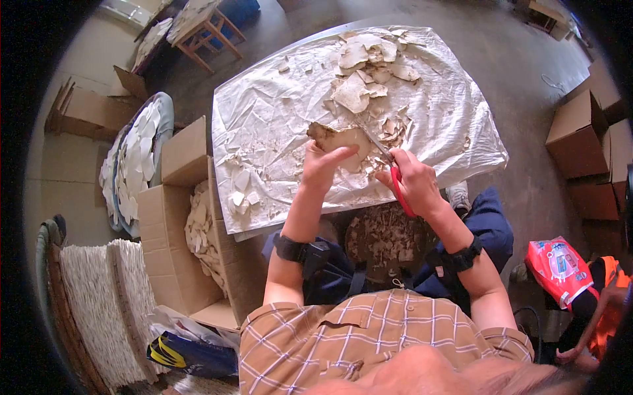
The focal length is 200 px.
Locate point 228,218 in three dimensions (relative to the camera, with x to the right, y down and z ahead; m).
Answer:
(-0.319, 0.029, 0.570)

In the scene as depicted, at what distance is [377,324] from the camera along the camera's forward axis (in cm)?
24.0

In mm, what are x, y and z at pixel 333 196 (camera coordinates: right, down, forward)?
(6, -33, 492)

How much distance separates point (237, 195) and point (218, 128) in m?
0.281

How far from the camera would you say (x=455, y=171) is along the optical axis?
42.6cm

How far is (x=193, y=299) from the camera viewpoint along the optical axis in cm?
74.8

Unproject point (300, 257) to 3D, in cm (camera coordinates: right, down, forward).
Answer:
(-5.4, 8.3, 34.2)

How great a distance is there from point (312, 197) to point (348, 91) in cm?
33.5

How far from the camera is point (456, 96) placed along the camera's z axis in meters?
0.418

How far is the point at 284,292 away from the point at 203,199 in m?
0.670

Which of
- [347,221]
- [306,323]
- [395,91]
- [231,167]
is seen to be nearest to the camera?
[306,323]

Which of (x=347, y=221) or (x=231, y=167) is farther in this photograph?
(x=347, y=221)

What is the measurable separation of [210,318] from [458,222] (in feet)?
3.161

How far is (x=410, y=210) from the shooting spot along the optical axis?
0.300m

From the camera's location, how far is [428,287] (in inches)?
16.35

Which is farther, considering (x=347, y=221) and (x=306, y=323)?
(x=347, y=221)

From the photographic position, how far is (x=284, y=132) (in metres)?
0.531

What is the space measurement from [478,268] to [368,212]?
510mm

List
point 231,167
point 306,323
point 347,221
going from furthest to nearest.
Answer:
point 347,221 > point 231,167 > point 306,323

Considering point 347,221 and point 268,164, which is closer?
point 268,164

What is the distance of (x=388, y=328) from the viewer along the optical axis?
0.239 m

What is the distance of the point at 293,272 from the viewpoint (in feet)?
1.129

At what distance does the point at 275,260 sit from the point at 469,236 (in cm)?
34.2
